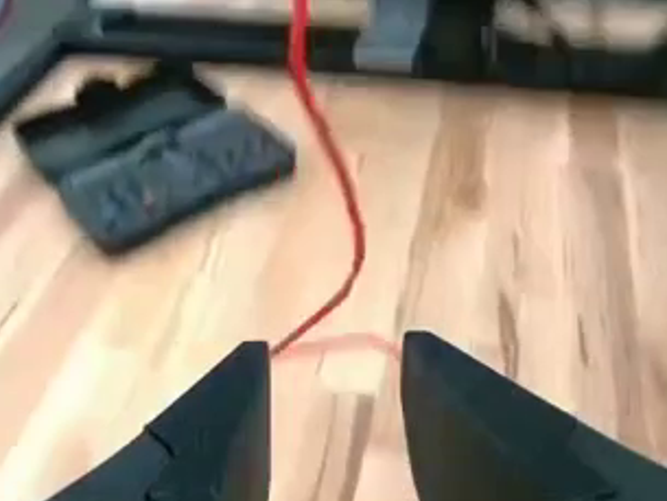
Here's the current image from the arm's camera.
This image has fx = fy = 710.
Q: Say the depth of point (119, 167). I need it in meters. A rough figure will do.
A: Relative to the camera, point (119, 167) sits at a depth of 0.50 m.
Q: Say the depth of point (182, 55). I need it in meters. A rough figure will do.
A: Relative to the camera, point (182, 55) sits at a depth of 0.64 m.
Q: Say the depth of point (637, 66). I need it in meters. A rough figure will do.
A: Relative to the camera, point (637, 66) sits at a depth of 0.57 m.
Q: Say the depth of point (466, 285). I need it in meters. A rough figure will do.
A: Relative to the camera, point (466, 285) sits at a depth of 0.44 m.
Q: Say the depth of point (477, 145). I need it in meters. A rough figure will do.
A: Relative to the camera, point (477, 145) sits at a depth of 0.55 m.
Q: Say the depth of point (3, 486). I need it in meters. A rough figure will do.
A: Relative to the camera, point (3, 486) sits at a depth of 0.34 m.
